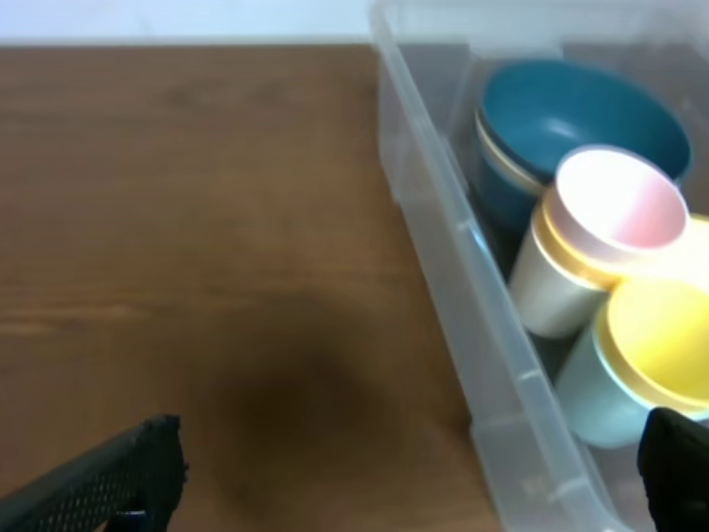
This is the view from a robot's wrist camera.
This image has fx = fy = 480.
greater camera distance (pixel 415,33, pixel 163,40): Pixel 163,40.
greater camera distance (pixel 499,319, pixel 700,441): Pixel 499,319.
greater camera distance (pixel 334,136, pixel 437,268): Pixel 334,136.
